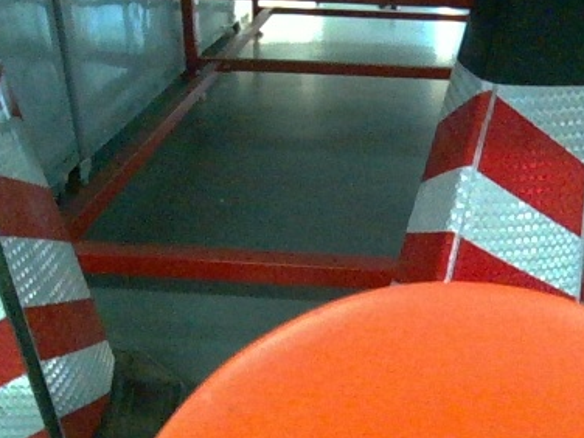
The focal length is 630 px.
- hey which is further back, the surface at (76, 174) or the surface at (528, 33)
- the surface at (76, 174)
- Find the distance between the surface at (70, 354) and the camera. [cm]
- approximately 67.5cm
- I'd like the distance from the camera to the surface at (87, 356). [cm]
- approximately 71.9cm
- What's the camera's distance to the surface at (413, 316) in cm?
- approximately 7.7cm
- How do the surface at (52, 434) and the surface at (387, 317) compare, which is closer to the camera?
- the surface at (387, 317)
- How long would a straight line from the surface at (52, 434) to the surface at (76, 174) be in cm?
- approximately 92.8cm
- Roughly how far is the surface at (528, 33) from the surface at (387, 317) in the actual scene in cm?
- approximately 51.1cm
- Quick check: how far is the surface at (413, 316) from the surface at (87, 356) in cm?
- approximately 70.5cm
